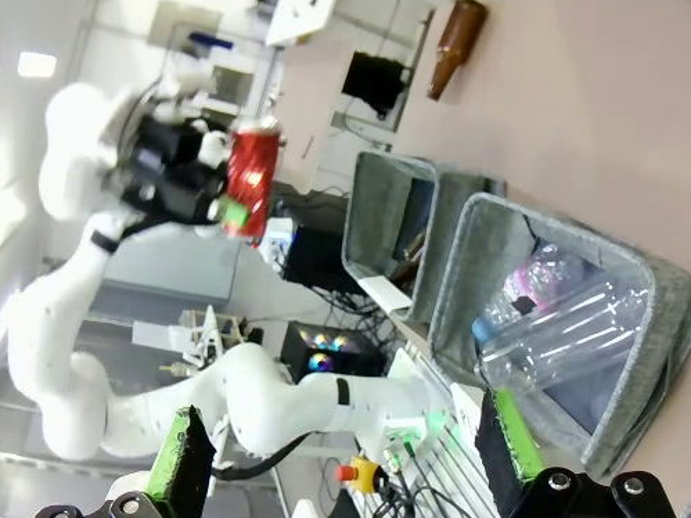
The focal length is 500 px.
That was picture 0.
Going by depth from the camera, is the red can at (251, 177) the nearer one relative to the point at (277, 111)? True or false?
True.
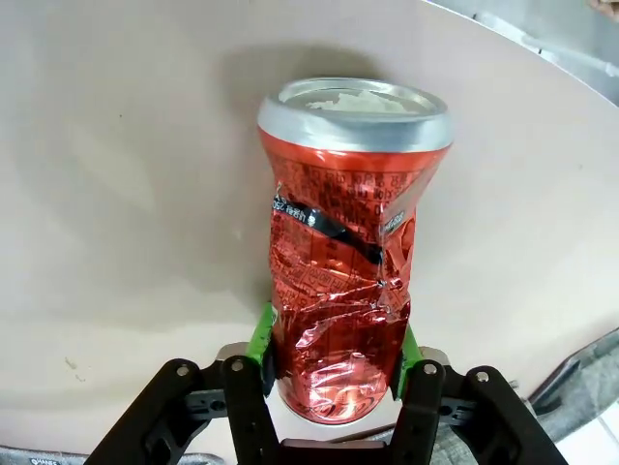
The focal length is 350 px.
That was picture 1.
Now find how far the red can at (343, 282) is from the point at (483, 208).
10 centimetres.
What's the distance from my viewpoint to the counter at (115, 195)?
10 centimetres.
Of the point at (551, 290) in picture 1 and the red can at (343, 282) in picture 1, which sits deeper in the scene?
The point at (551, 290) in picture 1.
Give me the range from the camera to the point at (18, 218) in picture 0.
374 centimetres.
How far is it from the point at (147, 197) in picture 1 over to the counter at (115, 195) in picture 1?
1 centimetre.
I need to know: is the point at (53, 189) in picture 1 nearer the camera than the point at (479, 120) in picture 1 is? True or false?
True.
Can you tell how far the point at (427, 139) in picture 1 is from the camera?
8 centimetres.
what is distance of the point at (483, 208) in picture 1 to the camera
16 centimetres.
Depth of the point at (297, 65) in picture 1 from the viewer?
10 centimetres.
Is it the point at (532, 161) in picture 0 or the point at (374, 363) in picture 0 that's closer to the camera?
The point at (532, 161) in picture 0.
